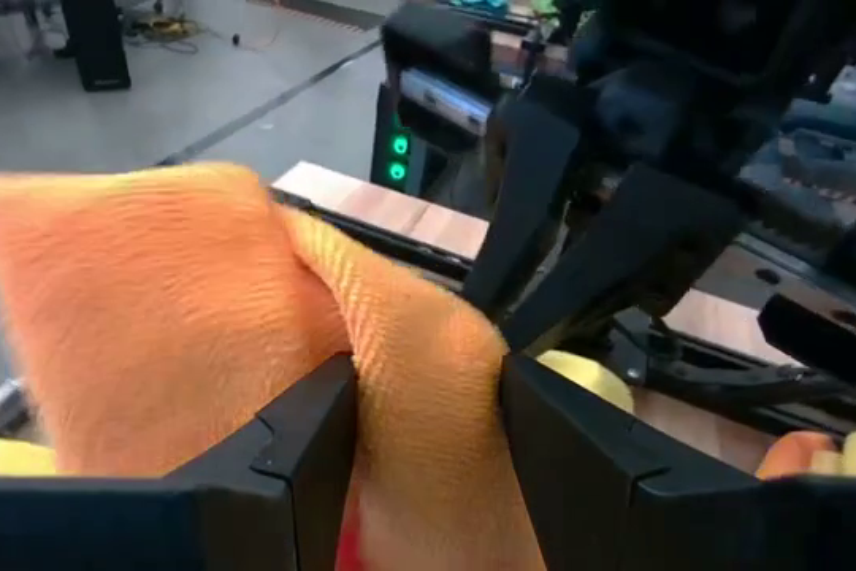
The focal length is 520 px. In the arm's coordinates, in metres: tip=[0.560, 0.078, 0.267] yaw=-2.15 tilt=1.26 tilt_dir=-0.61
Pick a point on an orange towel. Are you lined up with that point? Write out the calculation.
Orange towel: at (409, 398)
Where the gripper would land, going straight down: (436, 379)
Gap right in the picture ~ -0.006 m
Gap up in the picture ~ -0.010 m
Picture right, in the arm's axes = (cos(yaw), sin(yaw)) = (cos(-2.15), sin(-2.15)) = (-0.547, -0.837)
Picture up, in the arm's axes = (-sin(yaw), cos(yaw)) = (0.837, -0.547)
Move = gap right * picture right + gap up * picture up = -0.006 * (-0.547, -0.837) + (-0.010) * (0.837, -0.547) = (-0.005, 0.010) m
New position = tip + move = (0.560, 0.078) + (-0.005, 0.010) = (0.555, 0.088) m
Length of the move = sqrt((-0.005)**2 + 0.010**2) = 0.011 m
Lined up (within 0.02 m)? 0.011 < 0.02, so yes
